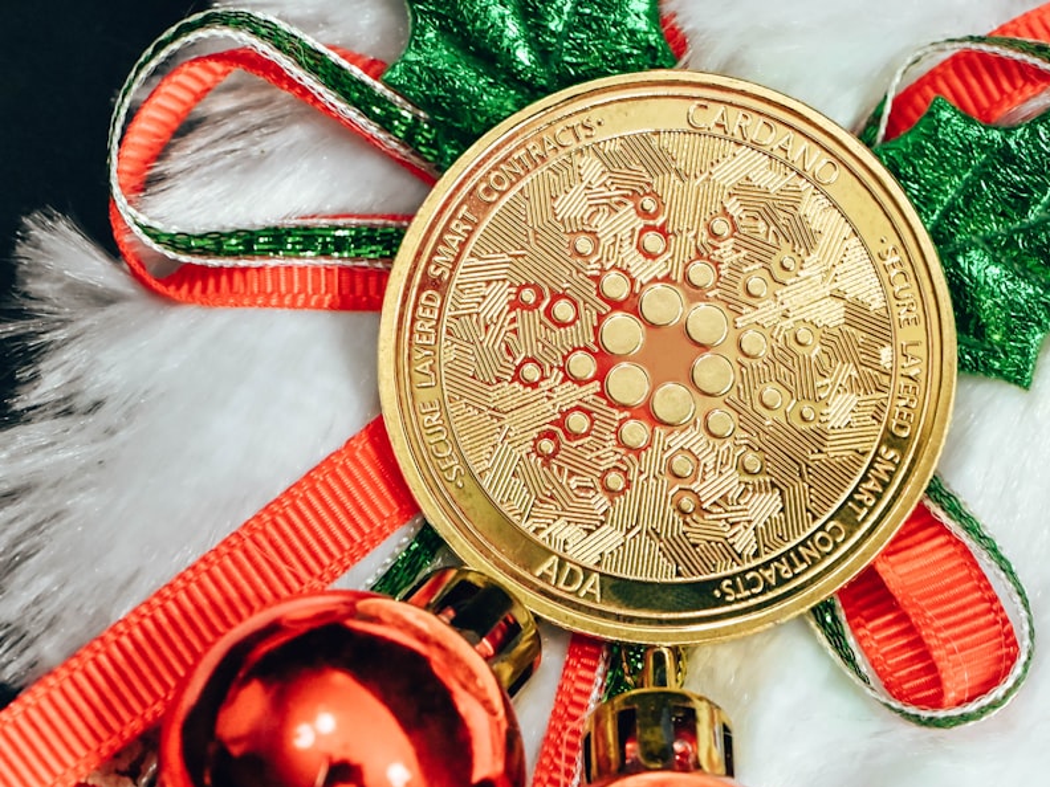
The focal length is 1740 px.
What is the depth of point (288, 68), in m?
0.121
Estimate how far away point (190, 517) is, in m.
0.121
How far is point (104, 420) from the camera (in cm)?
12.4
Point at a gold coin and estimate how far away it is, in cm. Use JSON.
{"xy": [666, 358], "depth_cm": 12.0}
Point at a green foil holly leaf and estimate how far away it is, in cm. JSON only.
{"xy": [1022, 225], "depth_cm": 12.4}
